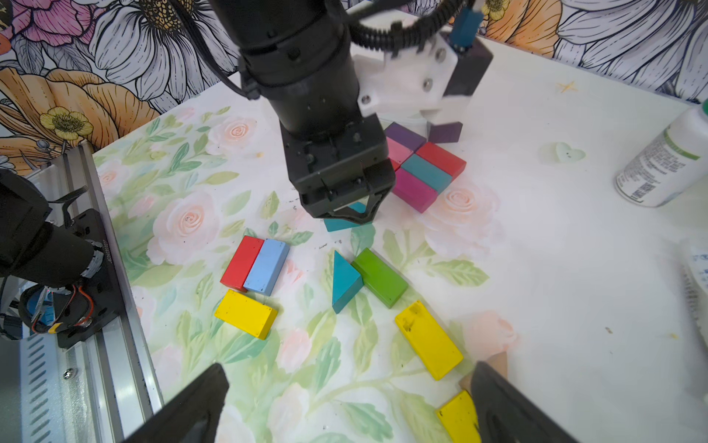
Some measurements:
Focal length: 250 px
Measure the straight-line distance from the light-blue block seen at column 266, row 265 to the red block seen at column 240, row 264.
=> 3.1 cm.
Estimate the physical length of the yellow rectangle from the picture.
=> 6.2 cm.
